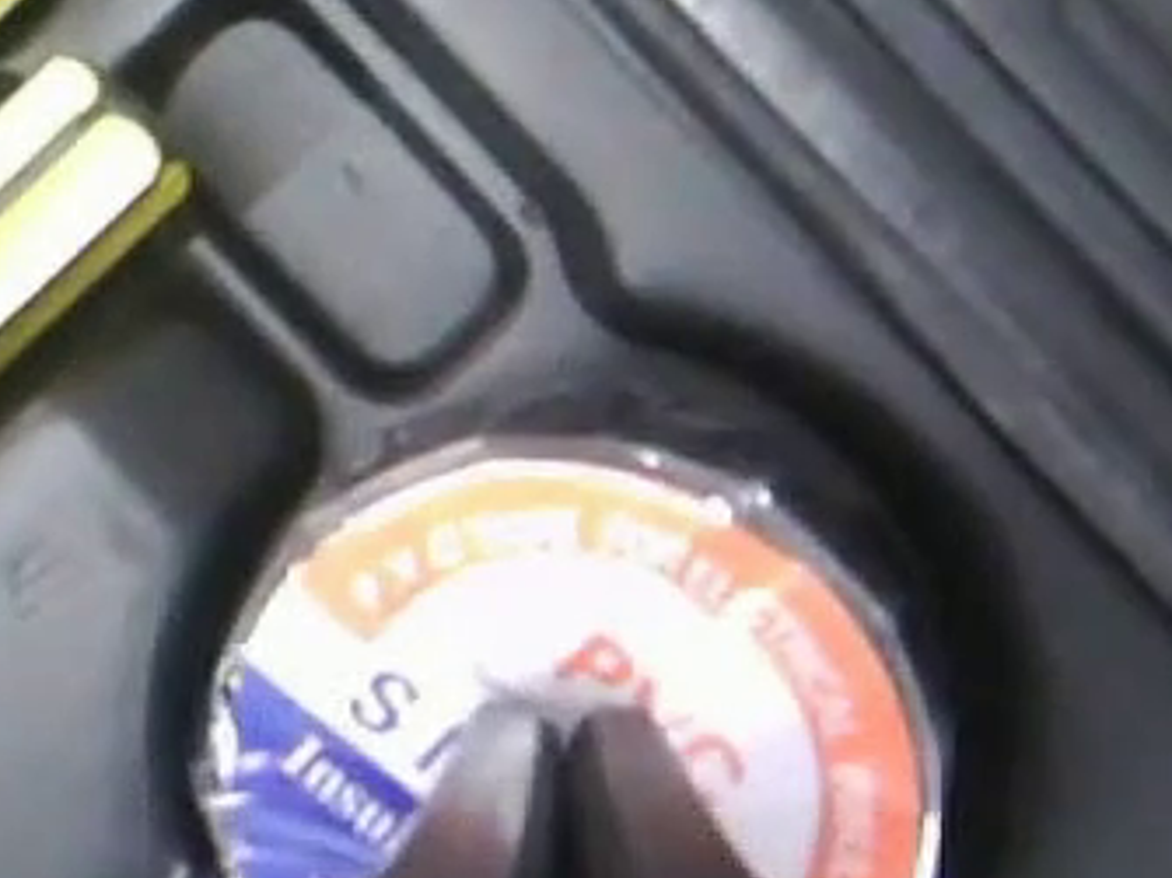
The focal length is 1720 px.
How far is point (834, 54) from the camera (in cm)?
12.6
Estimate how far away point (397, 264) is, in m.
0.141
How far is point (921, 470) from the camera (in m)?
0.128
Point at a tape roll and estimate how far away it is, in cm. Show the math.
Location: (568, 561)
Opposite edges: (221, 666), (937, 709)
Apparent size = √((937 - 221)² + (709 - 666)²) = 717 px
Physical size ≈ 4.9 cm
Depth = focal length · physical size / apparent size = 1720 · 4.9 / 717 = 11.8 cm
